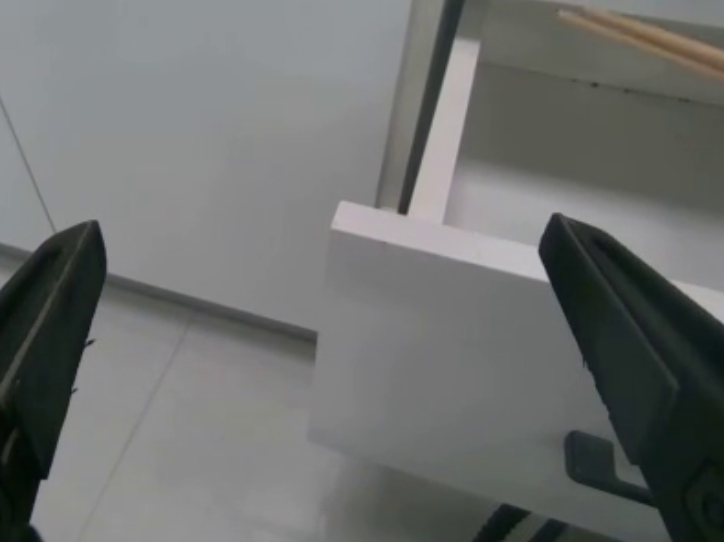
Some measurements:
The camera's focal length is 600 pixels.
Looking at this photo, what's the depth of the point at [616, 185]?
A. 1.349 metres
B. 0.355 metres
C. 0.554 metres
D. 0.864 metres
C
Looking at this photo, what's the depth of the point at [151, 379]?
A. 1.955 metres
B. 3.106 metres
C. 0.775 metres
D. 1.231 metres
C
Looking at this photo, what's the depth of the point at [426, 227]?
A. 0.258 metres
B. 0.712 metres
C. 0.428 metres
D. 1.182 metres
A
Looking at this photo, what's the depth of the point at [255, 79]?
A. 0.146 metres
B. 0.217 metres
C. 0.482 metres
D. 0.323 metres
C
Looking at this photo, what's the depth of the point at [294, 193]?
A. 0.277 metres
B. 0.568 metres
B
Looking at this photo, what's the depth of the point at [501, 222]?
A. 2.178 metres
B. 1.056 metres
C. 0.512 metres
C
